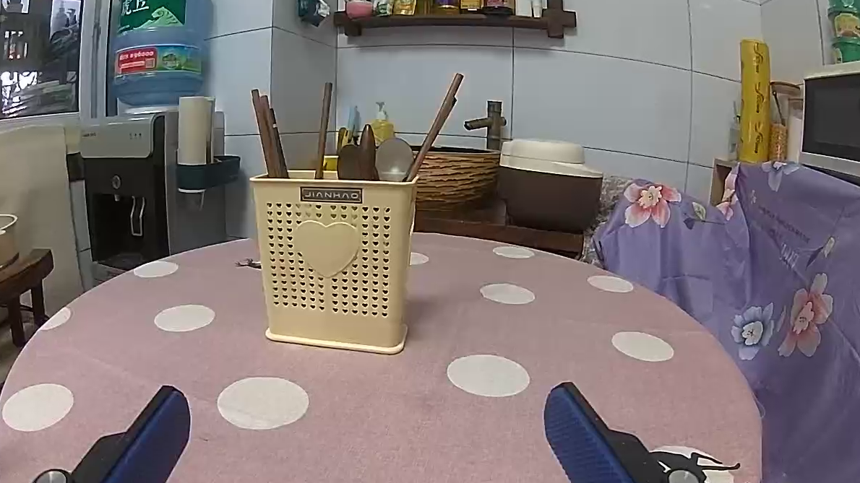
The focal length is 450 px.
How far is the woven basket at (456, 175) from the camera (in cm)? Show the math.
Physical size ~ 13.6 cm
Edges: (456, 206), (461, 148)
Size in the image = sqrt((461 - 456)**2 + (206 - 148)**2) = 58 px
Distance = focal length * physical size / size in the image = 450 * 13.6 / 58 = 105.5 cm
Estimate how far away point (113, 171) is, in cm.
100.1
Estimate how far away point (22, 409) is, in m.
0.27
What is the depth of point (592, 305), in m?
0.50
